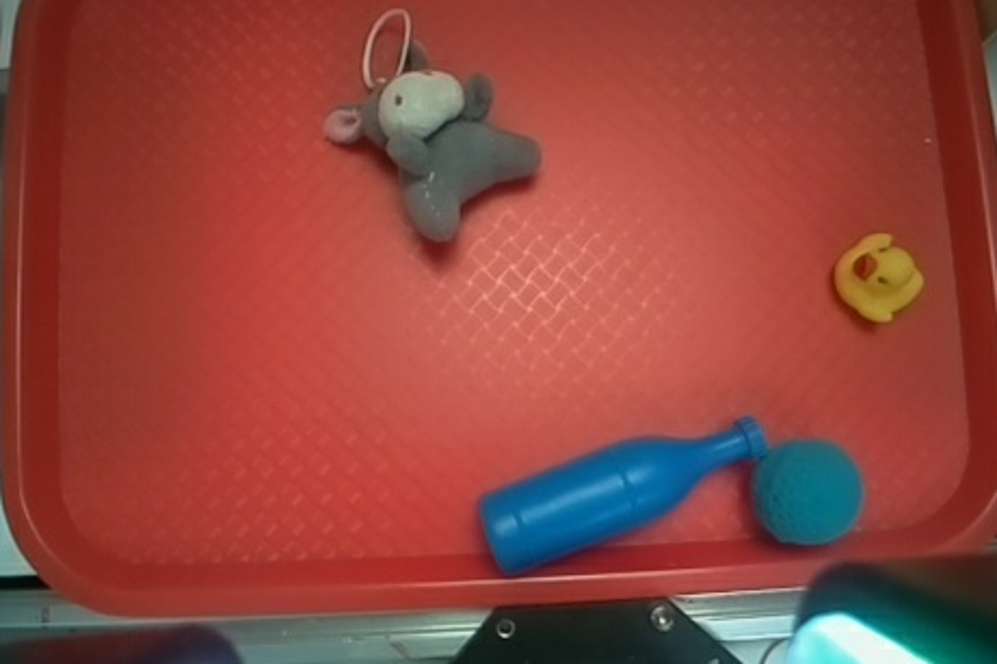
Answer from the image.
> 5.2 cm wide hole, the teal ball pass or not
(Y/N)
Y
